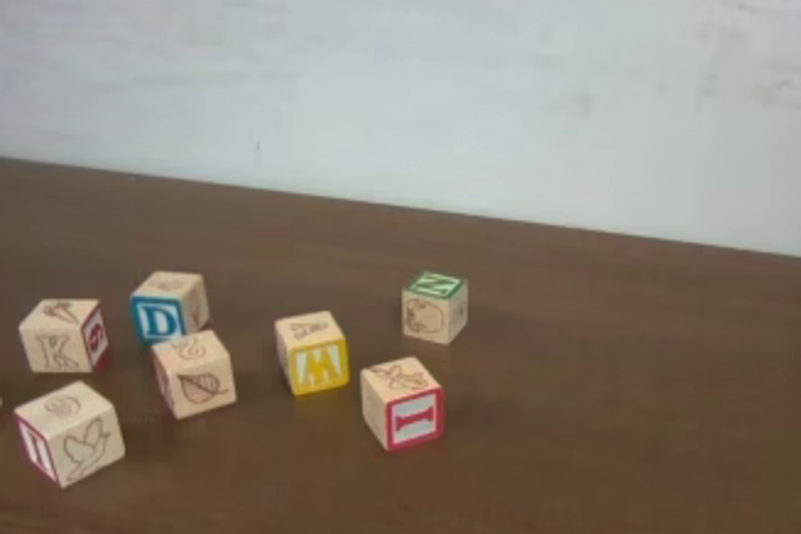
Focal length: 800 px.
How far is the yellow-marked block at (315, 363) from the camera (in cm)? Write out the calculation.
Real size ≈ 4.3 cm
Edge pixels: (305, 313), (321, 392)
Size in pixels = √((321 − 305)² + (392 − 313)²) = 81 px
Depth = focal length × real size ÷ size in pixels = 800 × 4.3 ÷ 81 = 42.5 cm
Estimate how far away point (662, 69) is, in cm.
56.6
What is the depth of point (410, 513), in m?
0.349
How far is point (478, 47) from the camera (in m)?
0.585
